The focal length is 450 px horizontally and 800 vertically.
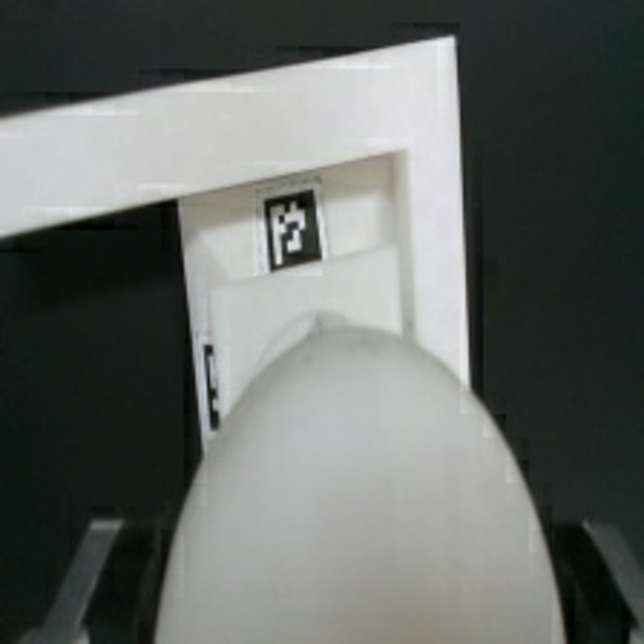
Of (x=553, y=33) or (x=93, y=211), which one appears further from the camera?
(x=553, y=33)

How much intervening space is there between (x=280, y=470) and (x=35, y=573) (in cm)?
17.8

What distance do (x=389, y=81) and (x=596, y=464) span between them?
0.499ft

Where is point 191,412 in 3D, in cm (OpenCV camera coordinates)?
(-5.7, 2.3, 19.3)

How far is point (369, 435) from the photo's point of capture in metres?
0.07

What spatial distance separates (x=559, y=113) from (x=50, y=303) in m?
0.22

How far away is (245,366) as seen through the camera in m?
0.13

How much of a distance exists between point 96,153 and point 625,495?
0.25 metres

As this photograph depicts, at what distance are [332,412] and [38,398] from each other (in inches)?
6.56

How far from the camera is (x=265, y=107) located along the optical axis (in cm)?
15.6

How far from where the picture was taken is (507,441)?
21.4cm

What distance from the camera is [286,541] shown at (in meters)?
0.06

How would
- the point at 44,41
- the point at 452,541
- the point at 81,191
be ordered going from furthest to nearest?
the point at 44,41 > the point at 81,191 > the point at 452,541

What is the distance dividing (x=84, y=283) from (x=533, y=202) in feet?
0.63

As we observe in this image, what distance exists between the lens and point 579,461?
0.22 metres

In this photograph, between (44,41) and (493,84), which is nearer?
(44,41)

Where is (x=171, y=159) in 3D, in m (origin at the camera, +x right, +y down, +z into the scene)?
(-0.052, -0.030, 0.153)

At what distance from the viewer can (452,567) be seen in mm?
62

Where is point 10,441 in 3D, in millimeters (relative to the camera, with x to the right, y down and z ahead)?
(-128, 28, 184)

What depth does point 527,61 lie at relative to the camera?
0.20 meters

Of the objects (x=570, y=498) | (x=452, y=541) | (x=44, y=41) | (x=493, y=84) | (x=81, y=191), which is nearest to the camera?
(x=452, y=541)

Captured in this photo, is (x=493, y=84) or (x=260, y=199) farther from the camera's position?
(x=493, y=84)

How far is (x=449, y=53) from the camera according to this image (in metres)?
0.16
